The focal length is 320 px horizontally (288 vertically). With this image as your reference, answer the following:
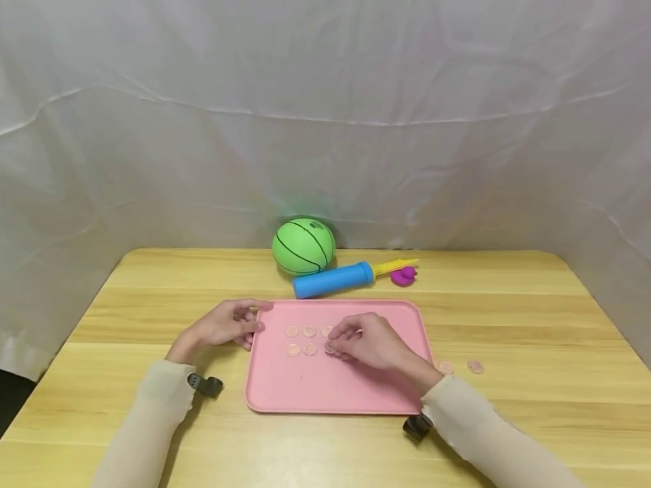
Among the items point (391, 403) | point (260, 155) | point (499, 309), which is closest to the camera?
point (391, 403)

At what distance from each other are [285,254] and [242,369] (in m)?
0.240

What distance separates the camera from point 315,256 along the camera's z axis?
63.9 centimetres

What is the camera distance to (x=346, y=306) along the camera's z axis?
2.134ft

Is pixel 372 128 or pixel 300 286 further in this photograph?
pixel 300 286

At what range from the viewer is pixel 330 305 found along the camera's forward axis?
2.147 feet

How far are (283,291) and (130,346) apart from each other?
30.6 cm

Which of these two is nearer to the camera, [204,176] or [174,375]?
[174,375]

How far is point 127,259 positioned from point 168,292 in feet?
0.502

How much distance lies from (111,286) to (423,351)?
64.7cm

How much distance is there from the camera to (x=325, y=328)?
1.999 feet

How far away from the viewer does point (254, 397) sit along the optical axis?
50.7 cm

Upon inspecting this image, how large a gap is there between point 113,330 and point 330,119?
58.4cm

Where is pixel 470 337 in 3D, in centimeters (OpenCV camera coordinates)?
(26.4, 18.8, 60.3)

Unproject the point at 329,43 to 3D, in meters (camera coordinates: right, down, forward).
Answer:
(0.005, -0.285, 0.420)

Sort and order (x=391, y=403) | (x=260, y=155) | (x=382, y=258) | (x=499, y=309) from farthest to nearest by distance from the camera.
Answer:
(x=382, y=258) > (x=499, y=309) > (x=260, y=155) > (x=391, y=403)

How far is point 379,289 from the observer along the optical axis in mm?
683

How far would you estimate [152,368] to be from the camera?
440 millimetres

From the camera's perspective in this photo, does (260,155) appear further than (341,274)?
No

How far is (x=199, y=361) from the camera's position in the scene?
556 mm

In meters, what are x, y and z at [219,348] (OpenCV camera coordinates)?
(-0.188, 0.205, 0.567)

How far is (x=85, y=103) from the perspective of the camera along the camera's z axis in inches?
18.79

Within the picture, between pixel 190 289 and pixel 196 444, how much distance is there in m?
0.319
